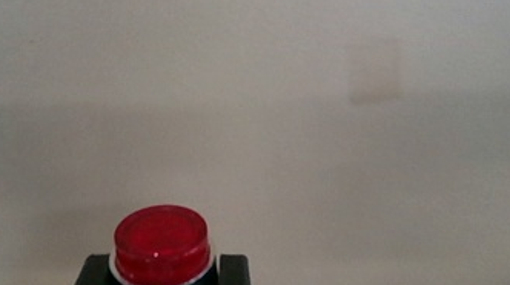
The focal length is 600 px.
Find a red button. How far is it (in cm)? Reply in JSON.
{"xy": [160, 241], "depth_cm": 14.0}
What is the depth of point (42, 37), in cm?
26.3
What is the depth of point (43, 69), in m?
0.267
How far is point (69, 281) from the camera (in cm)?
29.9
